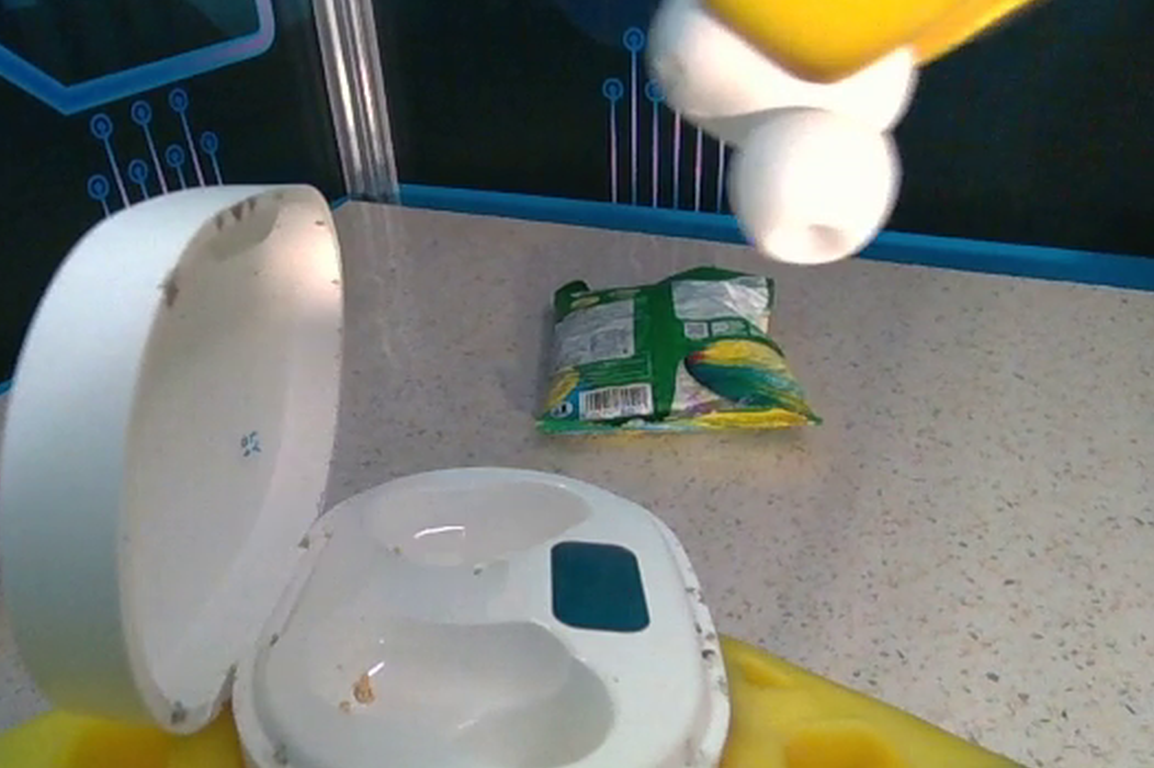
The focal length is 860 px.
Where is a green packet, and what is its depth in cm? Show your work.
Location: (676, 354)
Edges: (553, 356), (776, 346)
Size in pixels = √((776 - 553)² + (356 - 346)²) = 223 px
True size ≈ 11.6 cm
Depth = focal length × true size / size in pixels = 860 × 11.6 / 223 = 44.7 cm
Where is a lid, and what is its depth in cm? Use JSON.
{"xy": [174, 389], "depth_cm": 6.3}
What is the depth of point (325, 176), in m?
0.821
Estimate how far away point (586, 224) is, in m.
0.726
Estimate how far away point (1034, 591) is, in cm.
31.8
